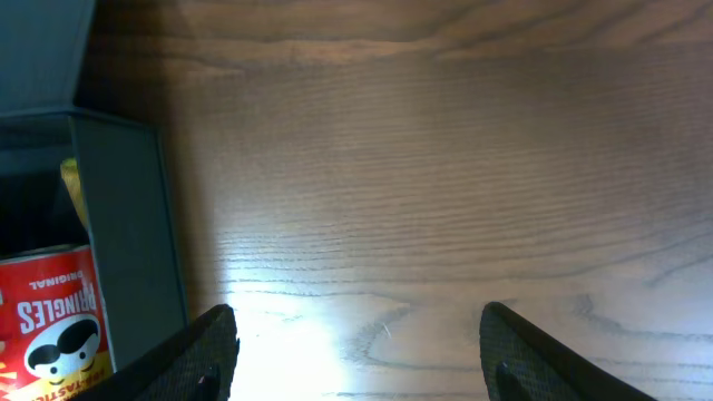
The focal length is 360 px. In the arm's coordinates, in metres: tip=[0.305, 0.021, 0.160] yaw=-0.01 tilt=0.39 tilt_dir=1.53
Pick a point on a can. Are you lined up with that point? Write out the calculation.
Can: pixel (56, 360)
Spot straight below the gripper: (351, 237)
Error right in the picture ≈ -0.171 m
Error up in the picture ≈ -0.066 m
Picture right, in the arm's axes = (cos(yaw), sin(yaw)) = (cos(-0.01), sin(-0.01)) = (1.000, -0.010)
Picture up, in the arm's axes = (-sin(yaw), cos(yaw)) = (0.010, 1.000)
Move = error right · picture right + error up · picture up = -0.171 · (1.000, -0.010) + (-0.066) · (0.010, 1.000) = (-0.172, -0.064) m
Target = tip + move = (0.305, 0.021) + (-0.172, -0.064) = (0.133, -0.043) m
Length of the move = √((-0.172)² + (-0.064)²) = 0.184 m
Lined up (within 0.02 m)? 0.184 ≥ 0.02, so no
